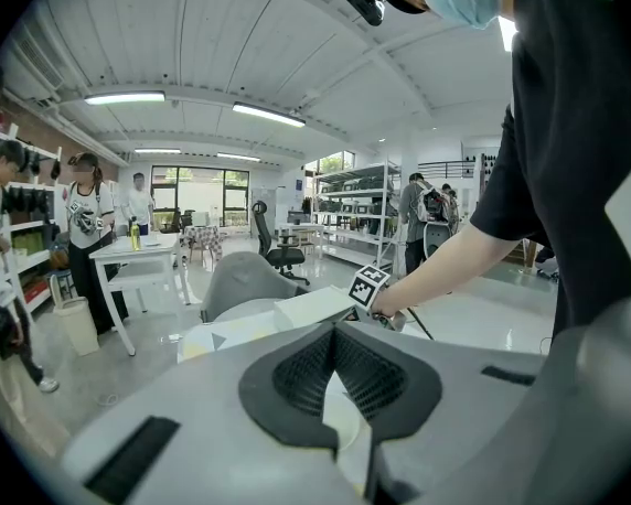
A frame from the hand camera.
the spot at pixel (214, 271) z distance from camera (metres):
0.8
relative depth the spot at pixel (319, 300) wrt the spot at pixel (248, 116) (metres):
-2.1
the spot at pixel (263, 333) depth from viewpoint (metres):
0.5
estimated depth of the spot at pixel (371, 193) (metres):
2.7
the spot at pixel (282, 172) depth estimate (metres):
5.4
